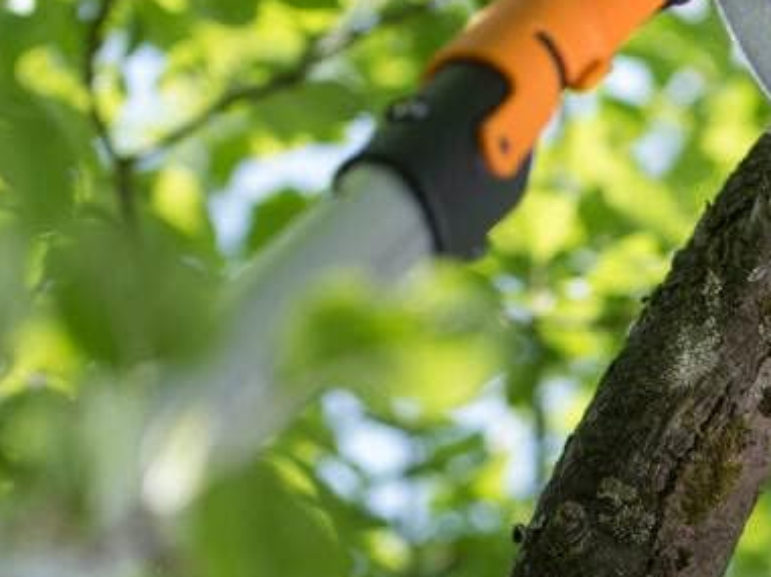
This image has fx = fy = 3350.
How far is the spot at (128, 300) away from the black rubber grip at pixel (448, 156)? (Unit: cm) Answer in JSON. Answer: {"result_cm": 28.9}
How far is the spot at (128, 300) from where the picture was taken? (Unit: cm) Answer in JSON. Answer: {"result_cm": 112.2}
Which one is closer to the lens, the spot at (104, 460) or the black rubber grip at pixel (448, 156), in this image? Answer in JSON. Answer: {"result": "spot at (104, 460)"}
